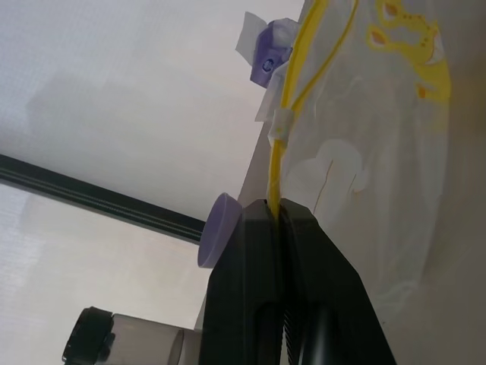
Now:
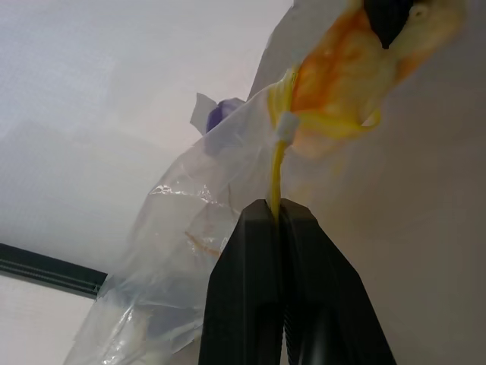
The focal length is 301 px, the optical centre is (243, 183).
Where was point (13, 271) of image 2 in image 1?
[76, 200]
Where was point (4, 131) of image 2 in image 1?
[53, 66]
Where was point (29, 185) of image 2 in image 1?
[81, 119]
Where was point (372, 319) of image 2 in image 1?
on the gripper
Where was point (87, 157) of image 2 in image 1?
[133, 90]
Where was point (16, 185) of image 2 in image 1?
[69, 120]
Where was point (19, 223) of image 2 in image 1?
[76, 157]
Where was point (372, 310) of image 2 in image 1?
on the gripper
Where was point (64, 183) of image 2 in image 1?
[112, 118]
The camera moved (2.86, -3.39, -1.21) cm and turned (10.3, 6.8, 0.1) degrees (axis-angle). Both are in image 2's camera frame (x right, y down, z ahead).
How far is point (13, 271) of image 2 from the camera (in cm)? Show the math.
In image 1: (76, 200)
Lens distortion: too large to triangulate
Depth: about 69.3 cm
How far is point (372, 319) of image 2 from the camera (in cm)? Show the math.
In image 1: it moves with the camera, so can't triangulate
Depth: about 6.0 cm
